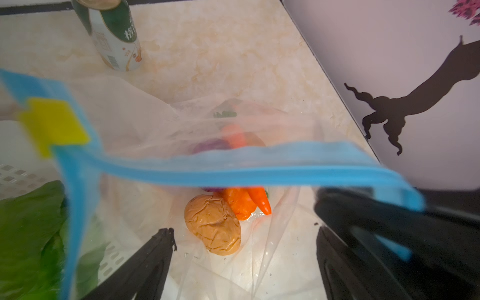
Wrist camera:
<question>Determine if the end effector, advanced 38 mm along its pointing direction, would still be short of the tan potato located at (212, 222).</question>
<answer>Yes.</answer>
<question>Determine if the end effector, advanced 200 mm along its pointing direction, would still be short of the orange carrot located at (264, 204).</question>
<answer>No.</answer>
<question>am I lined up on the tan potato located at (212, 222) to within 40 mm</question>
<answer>No.</answer>
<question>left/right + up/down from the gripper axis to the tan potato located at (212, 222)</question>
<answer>Left 34 mm; down 82 mm.</answer>
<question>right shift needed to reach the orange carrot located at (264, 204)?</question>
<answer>Yes.</answer>
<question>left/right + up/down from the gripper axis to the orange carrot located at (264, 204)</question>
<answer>Right 35 mm; down 106 mm.</answer>
